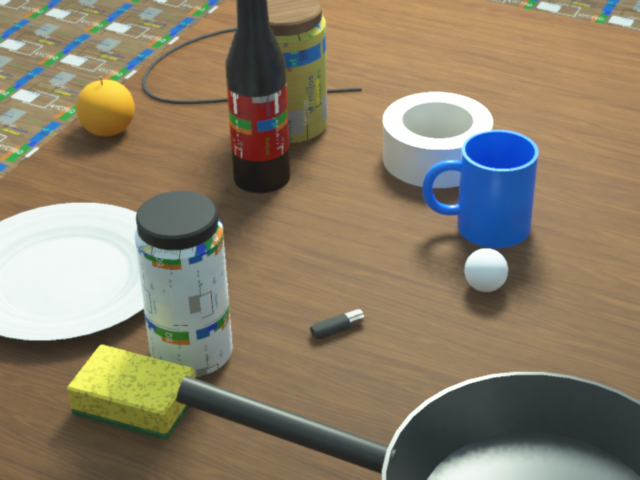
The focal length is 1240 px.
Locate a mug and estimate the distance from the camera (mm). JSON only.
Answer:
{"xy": [490, 191], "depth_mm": 1172}

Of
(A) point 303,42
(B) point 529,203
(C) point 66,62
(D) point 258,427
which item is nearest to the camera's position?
(D) point 258,427

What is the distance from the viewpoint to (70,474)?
0.98 metres

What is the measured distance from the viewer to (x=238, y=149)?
1270 millimetres

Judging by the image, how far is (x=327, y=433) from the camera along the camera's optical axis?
940mm

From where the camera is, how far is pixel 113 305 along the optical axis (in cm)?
113.5

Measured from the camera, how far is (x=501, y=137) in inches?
47.84

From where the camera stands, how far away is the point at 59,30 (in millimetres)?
3339

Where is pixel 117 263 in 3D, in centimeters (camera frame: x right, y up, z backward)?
(-19.5, -2.3, -119.5)

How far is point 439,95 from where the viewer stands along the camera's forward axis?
1.35 meters

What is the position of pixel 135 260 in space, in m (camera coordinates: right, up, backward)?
(-0.177, -0.020, -1.193)

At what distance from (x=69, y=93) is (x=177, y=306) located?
215.2 centimetres

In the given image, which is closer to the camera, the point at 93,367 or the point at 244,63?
the point at 93,367

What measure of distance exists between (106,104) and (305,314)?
37.5 centimetres

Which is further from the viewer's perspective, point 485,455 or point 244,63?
point 244,63

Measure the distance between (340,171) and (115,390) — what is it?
0.41m

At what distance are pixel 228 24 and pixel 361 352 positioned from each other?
25.72 inches

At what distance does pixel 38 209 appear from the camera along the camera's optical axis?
125.0cm
